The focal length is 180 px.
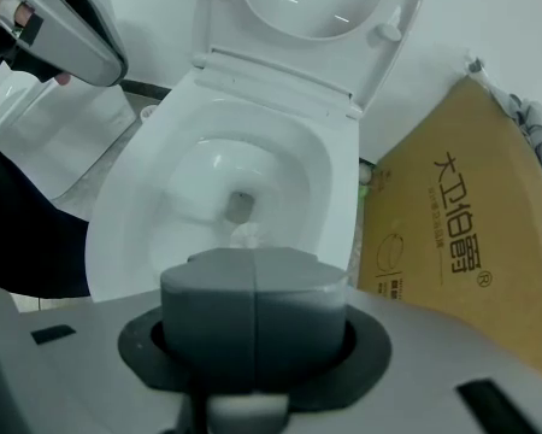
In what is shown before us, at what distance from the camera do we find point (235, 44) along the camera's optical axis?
0.252 meters

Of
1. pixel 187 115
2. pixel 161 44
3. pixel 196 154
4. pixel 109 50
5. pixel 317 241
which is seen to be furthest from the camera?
pixel 161 44

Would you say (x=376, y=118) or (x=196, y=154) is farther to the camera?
(x=376, y=118)

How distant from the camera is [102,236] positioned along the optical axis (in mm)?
162

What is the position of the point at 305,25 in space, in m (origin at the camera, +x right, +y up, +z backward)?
(0.075, 0.352, -0.232)

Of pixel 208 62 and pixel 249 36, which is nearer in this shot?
pixel 249 36

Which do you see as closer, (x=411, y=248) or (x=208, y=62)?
(x=208, y=62)

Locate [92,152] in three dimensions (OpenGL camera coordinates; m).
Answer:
(-0.753, 0.248, -0.528)

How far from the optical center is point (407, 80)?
0.434 metres

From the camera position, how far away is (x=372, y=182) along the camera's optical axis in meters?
0.794

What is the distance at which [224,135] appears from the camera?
374mm

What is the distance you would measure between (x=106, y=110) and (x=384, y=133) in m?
1.178

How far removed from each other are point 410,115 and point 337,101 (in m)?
0.488

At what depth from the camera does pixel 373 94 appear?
0.282m

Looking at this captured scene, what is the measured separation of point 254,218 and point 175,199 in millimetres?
225

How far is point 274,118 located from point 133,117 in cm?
79.5

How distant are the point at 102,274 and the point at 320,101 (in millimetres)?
435

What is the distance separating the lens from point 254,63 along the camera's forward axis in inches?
11.24

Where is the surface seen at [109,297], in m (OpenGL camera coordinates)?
(-0.171, -0.094, -0.149)

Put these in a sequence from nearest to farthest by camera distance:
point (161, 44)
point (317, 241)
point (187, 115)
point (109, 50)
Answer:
point (109, 50) → point (317, 241) → point (187, 115) → point (161, 44)

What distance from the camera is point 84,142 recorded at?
1.565ft

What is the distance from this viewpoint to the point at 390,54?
0.704 ft

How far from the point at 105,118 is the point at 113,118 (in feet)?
0.149
